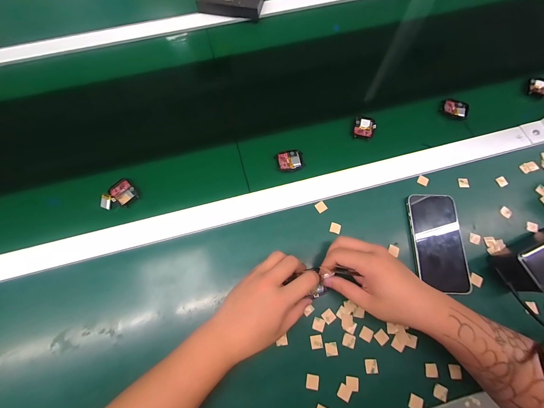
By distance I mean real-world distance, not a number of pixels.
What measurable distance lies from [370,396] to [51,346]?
42.6 cm

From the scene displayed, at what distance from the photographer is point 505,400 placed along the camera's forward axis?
0.262 meters

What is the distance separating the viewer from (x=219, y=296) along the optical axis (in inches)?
13.26

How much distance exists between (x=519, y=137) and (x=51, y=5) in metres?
1.009

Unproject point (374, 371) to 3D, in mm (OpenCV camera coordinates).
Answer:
(134, 220, 311)

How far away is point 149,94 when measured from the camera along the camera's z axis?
23.01 inches

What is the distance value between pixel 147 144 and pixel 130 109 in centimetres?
8.4

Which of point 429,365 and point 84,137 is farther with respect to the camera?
point 84,137

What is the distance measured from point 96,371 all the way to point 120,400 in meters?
0.087

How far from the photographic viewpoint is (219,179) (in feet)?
2.398

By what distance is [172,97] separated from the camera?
62.9 cm

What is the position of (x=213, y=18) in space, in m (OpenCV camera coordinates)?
(-0.129, -0.407, 0.521)

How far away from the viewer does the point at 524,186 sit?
15.56 inches

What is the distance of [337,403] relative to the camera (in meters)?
0.300

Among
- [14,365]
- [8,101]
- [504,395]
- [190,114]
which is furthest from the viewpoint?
[190,114]

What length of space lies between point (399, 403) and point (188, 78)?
2.646ft

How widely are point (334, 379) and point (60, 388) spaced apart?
0.359 metres

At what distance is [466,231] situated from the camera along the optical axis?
371 millimetres

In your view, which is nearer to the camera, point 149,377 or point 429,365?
point 149,377

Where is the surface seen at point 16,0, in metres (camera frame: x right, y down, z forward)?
(-0.576, -0.458, 0.535)

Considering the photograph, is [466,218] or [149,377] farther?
[466,218]

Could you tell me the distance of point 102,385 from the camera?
0.307m

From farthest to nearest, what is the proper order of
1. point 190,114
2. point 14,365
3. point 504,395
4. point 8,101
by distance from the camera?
point 190,114
point 8,101
point 14,365
point 504,395
